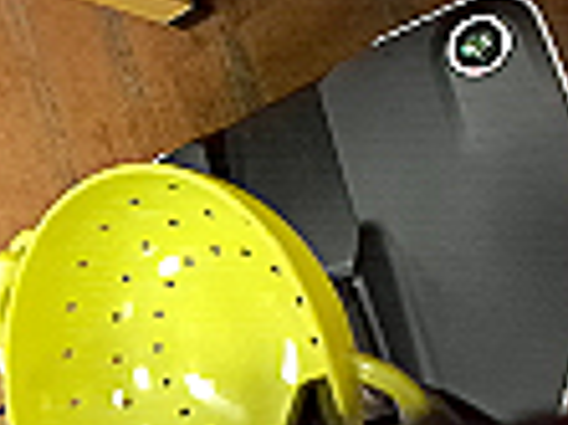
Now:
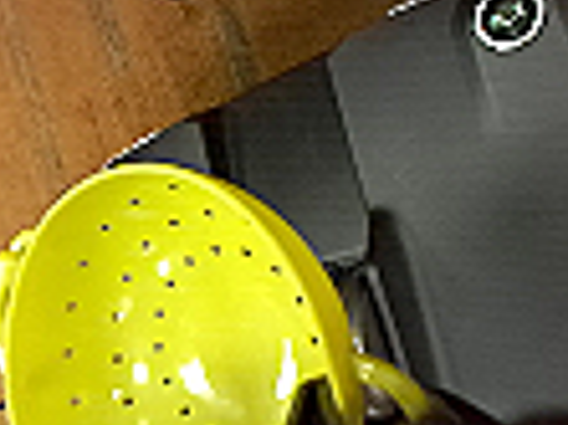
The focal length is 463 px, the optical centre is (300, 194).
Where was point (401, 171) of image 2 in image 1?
[386, 188]
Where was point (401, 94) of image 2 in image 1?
[385, 117]
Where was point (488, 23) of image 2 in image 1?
[460, 50]
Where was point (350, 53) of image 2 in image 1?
[338, 80]
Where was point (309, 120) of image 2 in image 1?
[304, 141]
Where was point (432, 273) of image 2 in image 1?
[416, 283]
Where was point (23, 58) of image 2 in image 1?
[43, 87]
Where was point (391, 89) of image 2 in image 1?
[375, 112]
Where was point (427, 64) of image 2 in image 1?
[407, 88]
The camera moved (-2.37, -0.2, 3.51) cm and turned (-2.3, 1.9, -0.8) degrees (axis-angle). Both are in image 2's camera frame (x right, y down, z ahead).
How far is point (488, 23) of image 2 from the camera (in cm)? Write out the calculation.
Match in image 1: (460, 50)
Lens distortion: small
With the camera's turn undone = (460, 50) rotated by (2.3, -1.9, 0.8) degrees = (447, 33)
Shift in x = 447 - 488 = -41 px
Pixels from centre = 447 - 300 = 147 px
Depth = (focal length * move right - pixels from centre * move ahead) / shift = (463 * (-2.37) - 147 * 3.51) / (-41) = (-1097.31 - 515.97) / (-41) = -1613.28 / (-41) = 39.3 cm
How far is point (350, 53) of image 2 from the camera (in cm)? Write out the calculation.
Match in image 1: (338, 80)
Lens distortion: small
With the camera's turn undone = (338, 80) rotated by (2.3, -1.9, 0.8) degrees = (325, 61)
Shift in x = 325 - 350 = -25 px
Pixels from centre = 325 - 300 = 25 px
Depth = (focal length * move right - pixels from centre * move ahead) / shift = (463 * (-2.37) - 25 * 3.51) / (-25) = (-1097.31 - 87.75) / (-25) = -1185.06 / (-25) = 47.4 cm
